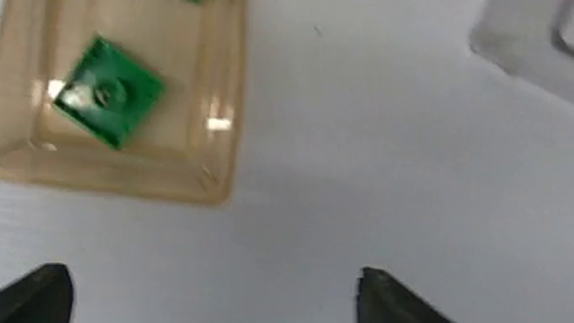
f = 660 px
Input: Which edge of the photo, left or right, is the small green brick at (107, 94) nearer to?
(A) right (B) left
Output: B
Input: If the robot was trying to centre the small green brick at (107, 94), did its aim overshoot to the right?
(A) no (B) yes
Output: B
